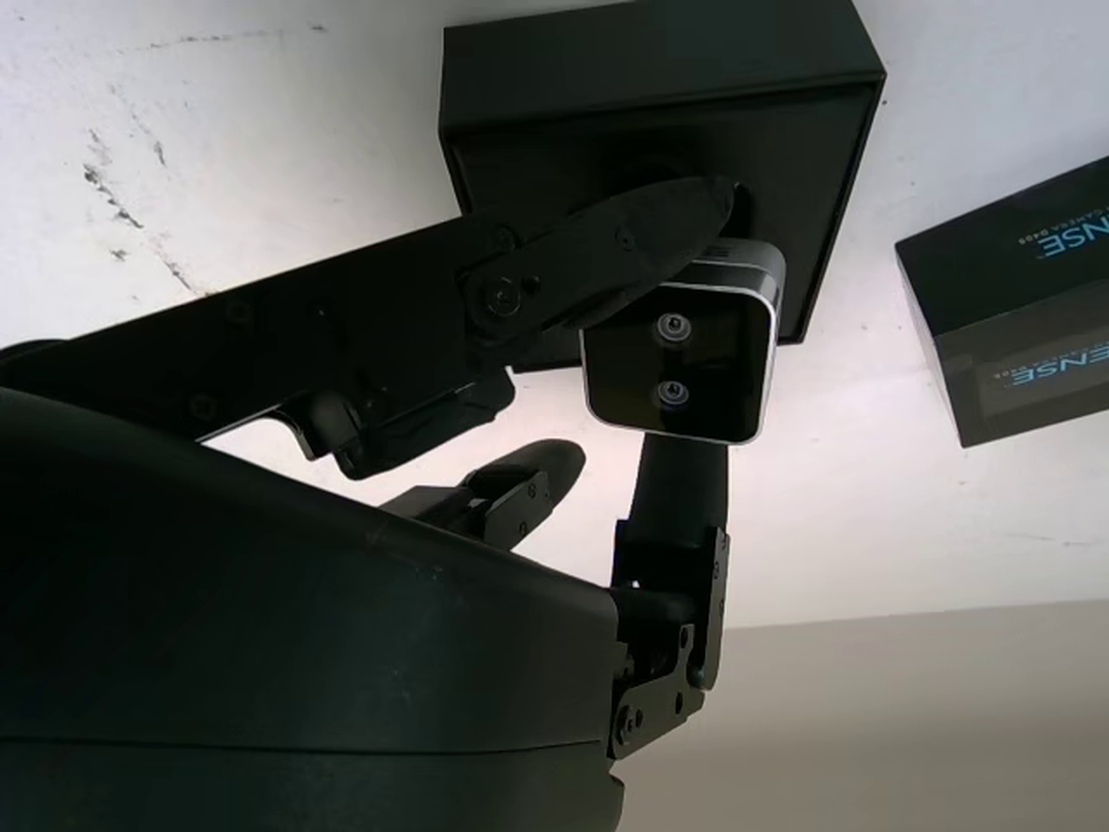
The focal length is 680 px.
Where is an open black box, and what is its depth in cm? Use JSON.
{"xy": [650, 120], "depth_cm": 12.9}
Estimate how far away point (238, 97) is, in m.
0.164
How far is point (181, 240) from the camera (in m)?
0.201
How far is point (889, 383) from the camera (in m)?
0.284
